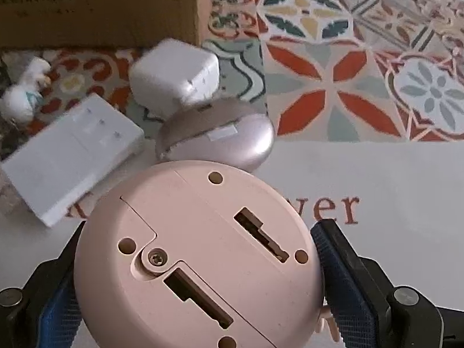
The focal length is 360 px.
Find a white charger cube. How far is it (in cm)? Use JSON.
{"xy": [177, 75], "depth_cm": 20.1}
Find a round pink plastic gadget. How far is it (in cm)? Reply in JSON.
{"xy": [199, 278], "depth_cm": 7.8}
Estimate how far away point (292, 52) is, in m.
0.258
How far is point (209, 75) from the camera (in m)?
0.208
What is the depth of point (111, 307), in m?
0.071
